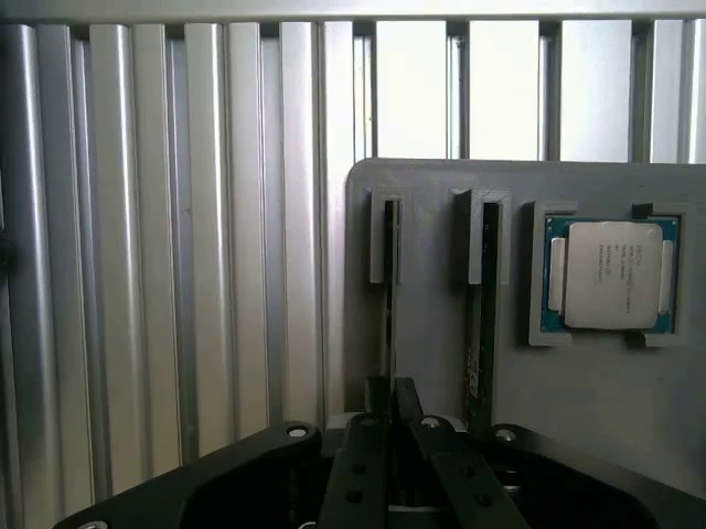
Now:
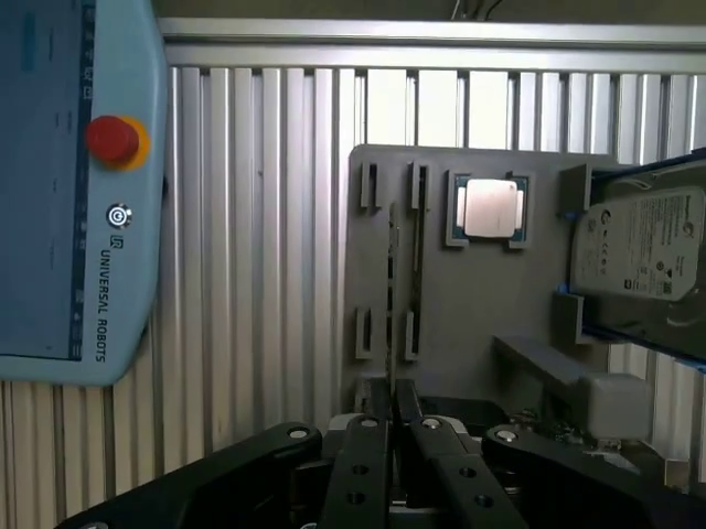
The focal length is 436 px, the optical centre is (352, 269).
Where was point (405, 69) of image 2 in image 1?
[444, 21]
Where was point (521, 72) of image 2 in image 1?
[656, 19]
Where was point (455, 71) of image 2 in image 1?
[535, 21]
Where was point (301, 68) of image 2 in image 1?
[255, 22]
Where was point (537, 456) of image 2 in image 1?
on the gripper
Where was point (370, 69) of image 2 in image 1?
[379, 22]
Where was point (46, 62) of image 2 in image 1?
out of view
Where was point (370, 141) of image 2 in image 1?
[383, 151]
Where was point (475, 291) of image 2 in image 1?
[577, 418]
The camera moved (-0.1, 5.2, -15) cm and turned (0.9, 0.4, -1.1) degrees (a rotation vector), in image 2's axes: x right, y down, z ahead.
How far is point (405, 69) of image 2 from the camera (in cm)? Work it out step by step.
Match in image 1: (444, 21)
Lens distortion: small
With the camera's turn undone = (444, 21) rotated by (-0.9, -0.4, 1.1) degrees = (445, 32)
Shift in x = 445 - 405 = 40 px
Pixels from centre = 445 - 352 = 93 px
Depth = (focal length × move right - pixels from centre × move ahead) / shift = (436 × (-0.1) - 93 × (-15)) / 40 = (-43.6 - (-1395)) / 40 = 1351.4 / 40 = 33.8 cm
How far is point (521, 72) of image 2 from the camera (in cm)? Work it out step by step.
Match in image 1: (656, 19)
Lens distortion: small
With the camera's turn undone = (656, 19) rotated by (-0.9, -0.4, 1.1) degrees = (653, 35)
Shift in x = 653 - 521 = 132 px
Pixels from centre = 653 - 352 = 301 px
Depth = (focal length × move right - pixels from centre × move ahead) / shift = (436 × (-0.1) - 301 × (-15)) / 132 = (-43.6 - (-4515)) / 132 = 4471.4 / 132 = 33.9 cm
